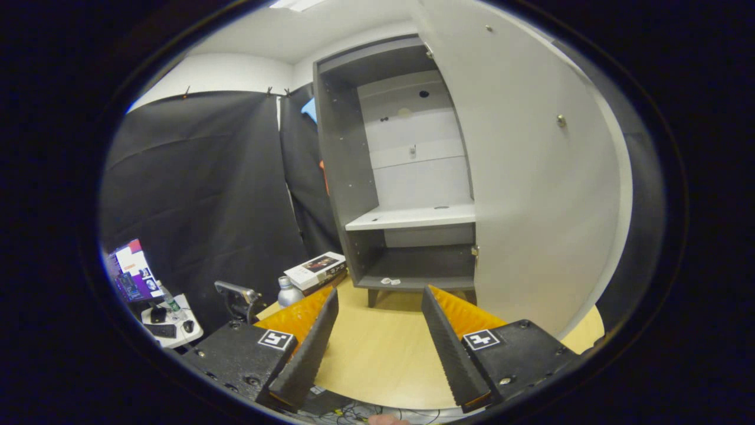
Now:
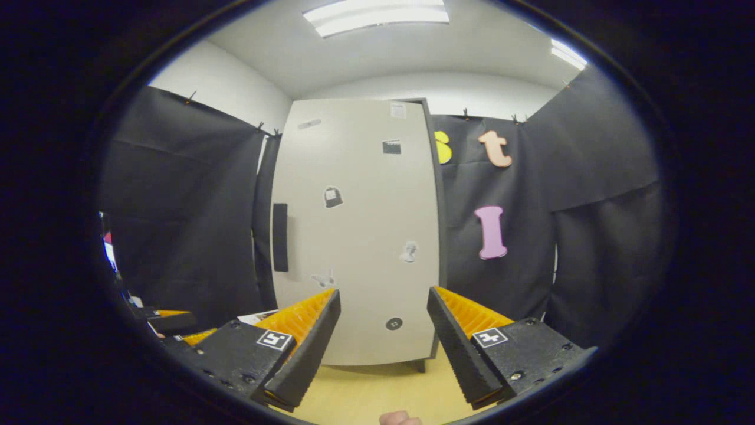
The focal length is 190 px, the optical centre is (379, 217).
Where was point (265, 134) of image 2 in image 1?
[277, 96]
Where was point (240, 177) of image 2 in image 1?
[262, 137]
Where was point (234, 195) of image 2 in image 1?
[261, 155]
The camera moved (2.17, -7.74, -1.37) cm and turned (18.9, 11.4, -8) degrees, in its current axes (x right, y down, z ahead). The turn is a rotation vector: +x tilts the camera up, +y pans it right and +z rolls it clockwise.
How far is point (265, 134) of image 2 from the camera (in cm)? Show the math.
In image 1: (277, 96)
Lens distortion: too large to triangulate
Estimated depth ≈ 112.1 cm
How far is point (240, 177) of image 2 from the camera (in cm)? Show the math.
In image 1: (262, 137)
Lens distortion: too large to triangulate
Estimated depth ≈ 90.5 cm
